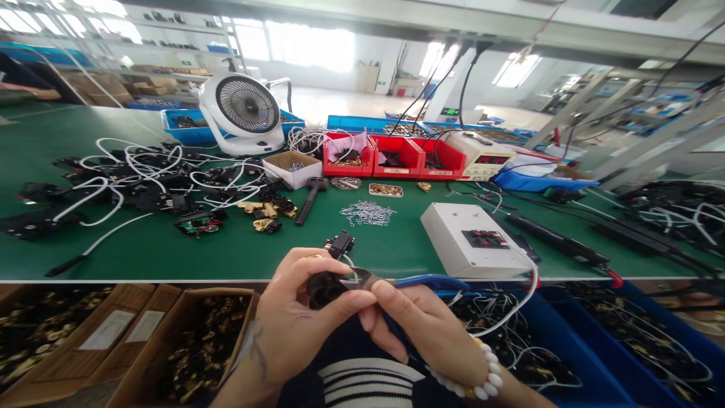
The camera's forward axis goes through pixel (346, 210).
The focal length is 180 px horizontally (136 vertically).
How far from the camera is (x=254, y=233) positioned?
15.87 inches

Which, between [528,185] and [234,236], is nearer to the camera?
[234,236]

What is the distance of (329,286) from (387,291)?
4.3cm

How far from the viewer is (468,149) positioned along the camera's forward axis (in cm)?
60.8

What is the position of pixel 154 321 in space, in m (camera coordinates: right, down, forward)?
(-0.684, 0.527, 0.639)

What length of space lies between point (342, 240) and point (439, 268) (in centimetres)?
21.2

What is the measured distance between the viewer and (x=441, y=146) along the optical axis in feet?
2.308

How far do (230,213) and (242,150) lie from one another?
1.362 feet

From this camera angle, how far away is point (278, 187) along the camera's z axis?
502 mm

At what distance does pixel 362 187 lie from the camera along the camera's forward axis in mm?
572

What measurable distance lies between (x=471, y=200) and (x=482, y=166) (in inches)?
7.18

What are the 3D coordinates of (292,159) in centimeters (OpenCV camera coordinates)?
(-18.2, -23.3, 61.1)

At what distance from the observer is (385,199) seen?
538mm

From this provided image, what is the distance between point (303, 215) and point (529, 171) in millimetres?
758

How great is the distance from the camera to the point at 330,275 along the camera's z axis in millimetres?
143

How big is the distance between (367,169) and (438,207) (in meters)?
0.281

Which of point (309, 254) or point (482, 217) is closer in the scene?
point (309, 254)

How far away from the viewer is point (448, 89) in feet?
10.726

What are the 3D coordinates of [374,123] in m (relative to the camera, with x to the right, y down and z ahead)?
(0.175, -0.703, 1.075)

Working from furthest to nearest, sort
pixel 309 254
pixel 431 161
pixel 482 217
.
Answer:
1. pixel 431 161
2. pixel 482 217
3. pixel 309 254

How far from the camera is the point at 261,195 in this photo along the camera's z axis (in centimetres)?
43.7

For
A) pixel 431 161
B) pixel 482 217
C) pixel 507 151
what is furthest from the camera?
pixel 431 161

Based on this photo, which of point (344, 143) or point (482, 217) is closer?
point (482, 217)
